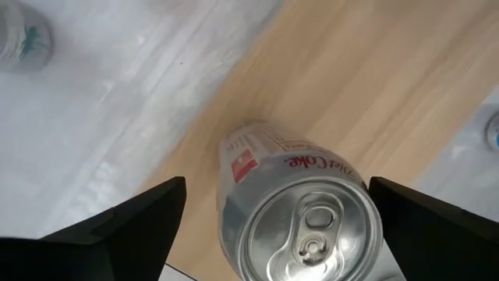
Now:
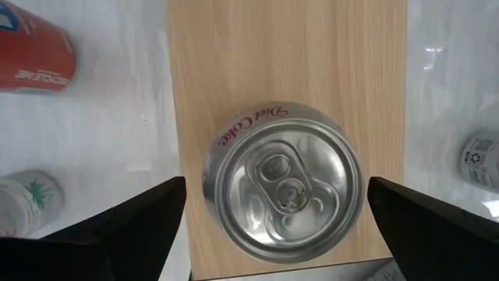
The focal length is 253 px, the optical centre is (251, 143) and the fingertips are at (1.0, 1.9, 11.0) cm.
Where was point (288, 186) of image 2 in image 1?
[316, 239]
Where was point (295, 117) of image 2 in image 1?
[359, 187]
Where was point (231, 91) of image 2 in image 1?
[277, 108]
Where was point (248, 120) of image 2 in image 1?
[323, 161]
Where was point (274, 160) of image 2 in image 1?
[324, 211]
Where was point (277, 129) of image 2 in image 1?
[341, 186]
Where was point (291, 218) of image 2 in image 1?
[296, 271]
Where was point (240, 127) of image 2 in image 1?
[314, 162]
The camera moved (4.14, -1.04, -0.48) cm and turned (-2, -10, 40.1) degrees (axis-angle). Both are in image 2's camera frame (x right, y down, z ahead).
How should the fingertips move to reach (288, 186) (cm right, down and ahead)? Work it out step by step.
In image 1: (316, 239)
Lens distortion: small
Without the rotation = (316, 239) rotated by (2, 10, -40.1) degrees = (410, 153)
Parallax in x = 410 - 288 = 122 px
Pixels from centre = 410 - 251 = 159 px
Depth = (focal length * move right - pixels from centre * move ahead) / parallax = (253 * 4.14 - 159 * (-0.48)) / 122 = (1047.42 - (-76.32)) / 122 = 1123.74 / 122 = 9.2 cm
Right of the camera = (x - centre x) * depth / focal length = (288 - 251) * 9.2 / 253 = 1.3 cm
Down from the camera = (y - centre y) * depth / focal length = (186 - 143) * 9.2 / 253 = 1.6 cm
From the fingertips = (right, down, depth) - fingertips = (1.3, 1.6, 9.2) - (1.0, 1.9, 11.0) = (0.3, -0.3, -1.8) cm
Would closing now pinch that exact spot? yes
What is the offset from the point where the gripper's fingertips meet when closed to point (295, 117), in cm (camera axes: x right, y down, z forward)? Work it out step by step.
In image 1: (359, 187)
Lens distortion: small
Without the rotation = (359, 187) rotated by (2, 10, -40.1) degrees = (413, 79)
Parallax in x = 413 - 295 = 118 px
Pixels from centre = 413 - 251 = 162 px
Depth = (focal length * move right - pixels from centre * move ahead) / parallax = (253 * 4.14 - 162 * (-0.48)) / 118 = (1047.42 - (-77.76)) / 118 = 1125.18 / 118 = 9.5 cm
Right of the camera = (x - centre x) * depth / focal length = (295 - 251) * 9.5 / 253 = 1.7 cm
Down from the camera = (y - centre y) * depth / focal length = (117 - 143) * 9.5 / 253 = -1.0 cm
From the fingertips = (right, down, depth) - fingertips = (1.7, -1.0, 9.5) - (1.0, 1.9, 11.0) = (0.7, -2.9, -1.5) cm
Would closing now pinch that exact spot? no
